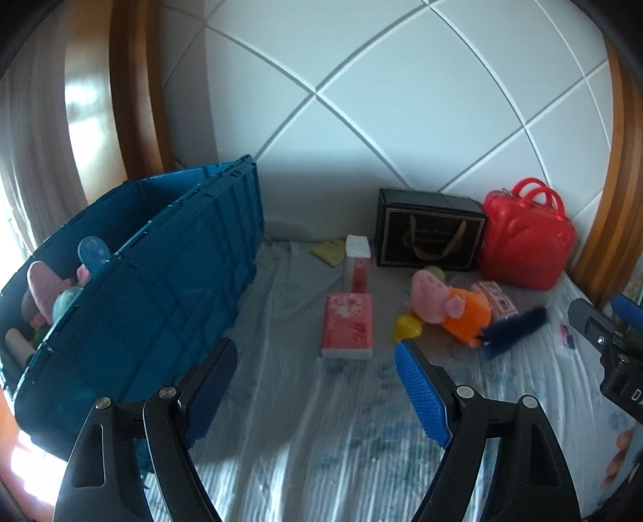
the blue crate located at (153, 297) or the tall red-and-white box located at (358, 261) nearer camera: The blue crate
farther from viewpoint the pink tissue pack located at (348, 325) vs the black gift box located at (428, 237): The black gift box
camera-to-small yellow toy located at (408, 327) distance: 42.3cm
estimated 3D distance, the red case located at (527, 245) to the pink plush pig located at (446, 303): 31.1cm
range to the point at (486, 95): 40.5cm
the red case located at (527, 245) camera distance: 44.6cm
